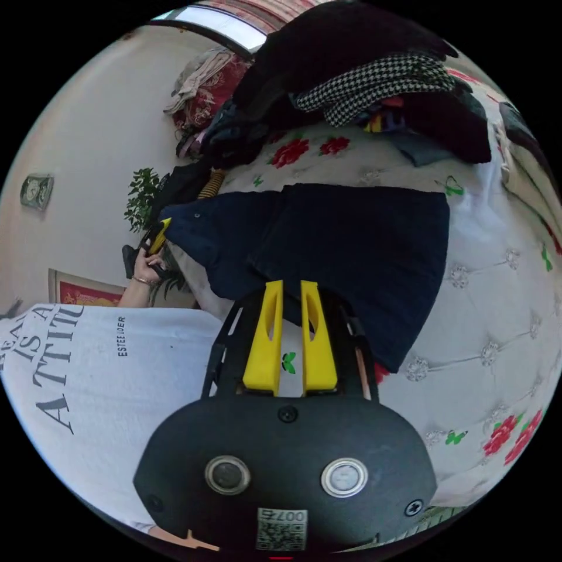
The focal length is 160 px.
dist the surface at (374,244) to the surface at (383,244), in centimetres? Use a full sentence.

In the real scene, the surface at (374,244) and the surface at (383,244) are separated by 1.3 cm, point to point.

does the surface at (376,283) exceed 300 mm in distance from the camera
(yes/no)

no

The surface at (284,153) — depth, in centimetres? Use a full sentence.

The camera sees the surface at (284,153) at a depth of 43.7 cm.

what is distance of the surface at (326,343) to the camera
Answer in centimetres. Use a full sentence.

The surface at (326,343) is at a depth of 7.4 cm.

